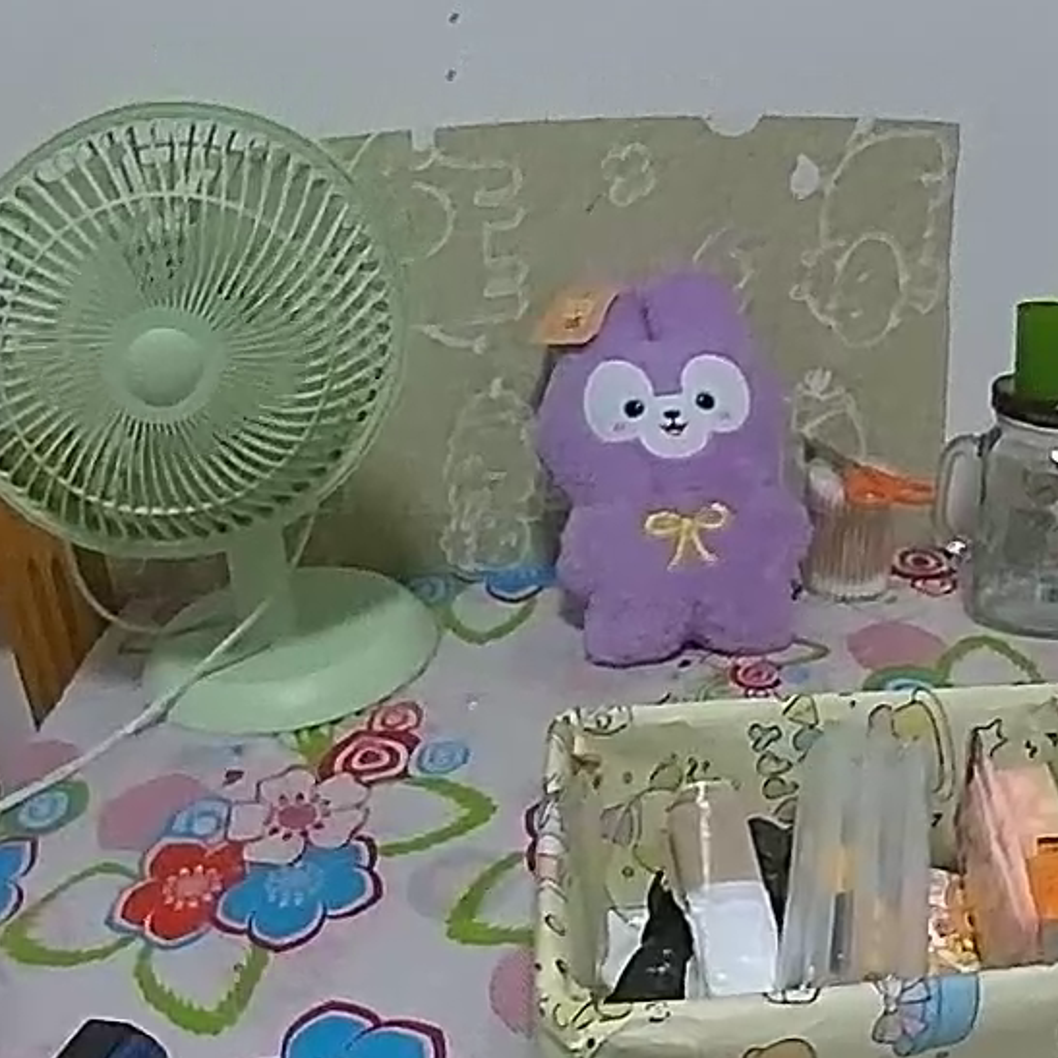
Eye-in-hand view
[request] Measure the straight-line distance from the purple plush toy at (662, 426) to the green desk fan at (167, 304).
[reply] 10.8 inches
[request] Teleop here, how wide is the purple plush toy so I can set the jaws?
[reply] 4.8 inches
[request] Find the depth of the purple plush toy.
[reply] 24.8 inches
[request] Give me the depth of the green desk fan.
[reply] 17.7 inches
